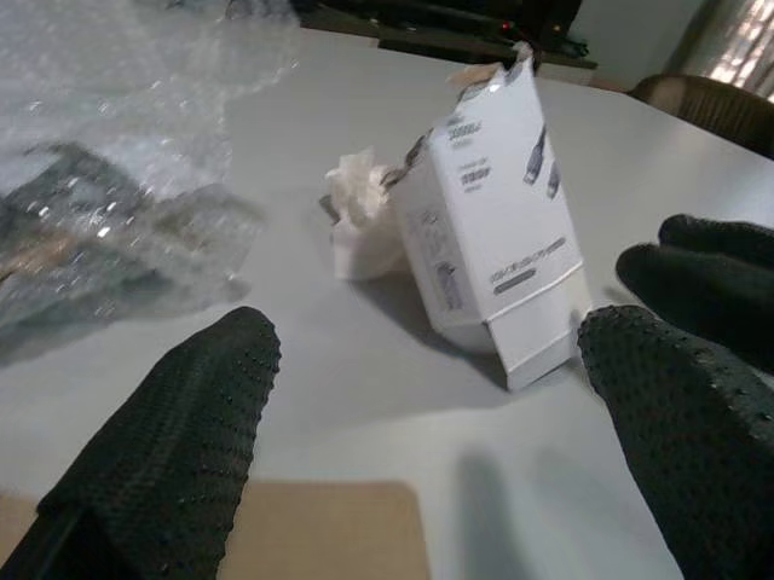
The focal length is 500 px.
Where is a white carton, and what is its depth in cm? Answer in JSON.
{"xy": [487, 232], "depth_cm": 17.5}
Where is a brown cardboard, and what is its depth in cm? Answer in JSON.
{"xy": [296, 531], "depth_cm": 11.8}
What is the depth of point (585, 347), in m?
0.098
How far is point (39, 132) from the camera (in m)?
0.149
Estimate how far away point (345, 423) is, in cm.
15.3
